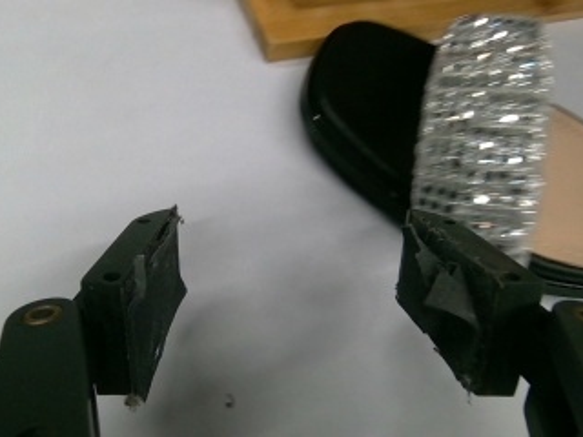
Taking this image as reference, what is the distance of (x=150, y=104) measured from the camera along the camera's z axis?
0.15 meters

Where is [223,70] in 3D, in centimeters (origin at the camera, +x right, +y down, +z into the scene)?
(-3.0, -6.5, 17.1)

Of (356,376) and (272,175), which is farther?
(272,175)

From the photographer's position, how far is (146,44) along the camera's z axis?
0.562 feet

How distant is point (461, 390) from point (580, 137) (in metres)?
0.11

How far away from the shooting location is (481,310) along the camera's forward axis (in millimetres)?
74

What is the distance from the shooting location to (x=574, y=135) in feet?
0.52

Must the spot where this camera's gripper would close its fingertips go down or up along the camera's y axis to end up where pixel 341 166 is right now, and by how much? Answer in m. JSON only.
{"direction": "up", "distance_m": 0.026}

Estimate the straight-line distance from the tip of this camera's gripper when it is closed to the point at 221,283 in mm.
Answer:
28

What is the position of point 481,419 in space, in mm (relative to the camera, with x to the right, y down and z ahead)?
(54, 57, 117)

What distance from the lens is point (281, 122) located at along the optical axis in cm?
16.1

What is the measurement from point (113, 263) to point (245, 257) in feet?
0.20

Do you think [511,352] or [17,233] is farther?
[17,233]

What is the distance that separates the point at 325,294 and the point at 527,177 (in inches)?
2.60

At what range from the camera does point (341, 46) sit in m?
0.16

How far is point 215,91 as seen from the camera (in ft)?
0.54

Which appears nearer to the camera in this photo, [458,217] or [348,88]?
[458,217]

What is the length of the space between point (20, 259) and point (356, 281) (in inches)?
4.20

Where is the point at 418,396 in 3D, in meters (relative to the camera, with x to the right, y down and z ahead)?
(0.036, 0.051, 0.117)

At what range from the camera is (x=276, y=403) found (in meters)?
0.11

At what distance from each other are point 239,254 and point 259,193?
0.03m

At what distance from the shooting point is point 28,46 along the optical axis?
0.526 ft

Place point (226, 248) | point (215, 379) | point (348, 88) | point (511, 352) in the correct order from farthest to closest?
point (348, 88) → point (226, 248) → point (215, 379) → point (511, 352)

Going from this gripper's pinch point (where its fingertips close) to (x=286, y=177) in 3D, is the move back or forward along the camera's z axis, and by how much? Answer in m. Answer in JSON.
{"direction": "forward", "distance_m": 0.034}

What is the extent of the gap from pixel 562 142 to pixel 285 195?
0.11 meters

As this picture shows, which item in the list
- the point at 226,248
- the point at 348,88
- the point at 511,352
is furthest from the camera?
the point at 348,88

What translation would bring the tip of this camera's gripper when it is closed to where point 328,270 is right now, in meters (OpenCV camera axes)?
(0.012, 0.010, 0.018)
